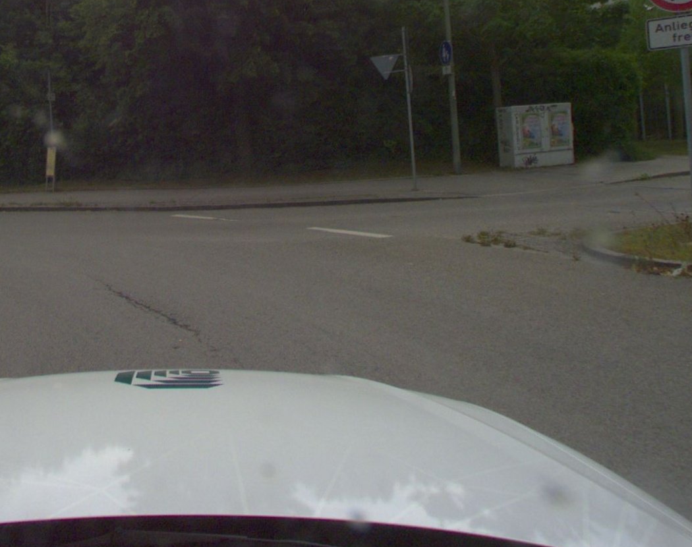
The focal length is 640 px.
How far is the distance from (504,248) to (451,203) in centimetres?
474

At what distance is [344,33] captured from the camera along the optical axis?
16.9 m

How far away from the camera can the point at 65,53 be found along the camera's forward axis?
1939 cm

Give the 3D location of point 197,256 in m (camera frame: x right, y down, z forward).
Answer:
(-1.73, -0.14, 7.55)

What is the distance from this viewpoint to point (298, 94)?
17229 millimetres

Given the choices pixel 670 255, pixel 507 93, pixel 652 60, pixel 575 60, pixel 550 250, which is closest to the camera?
pixel 670 255

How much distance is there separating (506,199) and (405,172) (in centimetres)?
457

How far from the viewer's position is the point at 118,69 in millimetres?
18152

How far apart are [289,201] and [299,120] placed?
17.5 feet

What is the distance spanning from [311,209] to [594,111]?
10.9 meters

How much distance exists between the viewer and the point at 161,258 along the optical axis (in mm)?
7501

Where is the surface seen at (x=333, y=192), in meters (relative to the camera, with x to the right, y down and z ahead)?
(-0.28, -1.60, 13.75)

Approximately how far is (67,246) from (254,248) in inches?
103

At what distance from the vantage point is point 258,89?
56.6 ft

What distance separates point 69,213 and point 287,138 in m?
7.16

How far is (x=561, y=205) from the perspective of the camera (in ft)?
39.3

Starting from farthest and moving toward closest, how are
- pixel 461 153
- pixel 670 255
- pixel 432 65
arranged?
1. pixel 432 65
2. pixel 461 153
3. pixel 670 255

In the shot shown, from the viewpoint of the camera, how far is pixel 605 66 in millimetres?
18774

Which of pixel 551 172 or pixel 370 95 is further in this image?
pixel 370 95

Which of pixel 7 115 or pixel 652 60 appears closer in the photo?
pixel 7 115

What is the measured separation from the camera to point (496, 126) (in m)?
19.4

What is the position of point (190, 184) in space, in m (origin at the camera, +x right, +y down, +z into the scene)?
(-3.85, -2.07, 15.84)
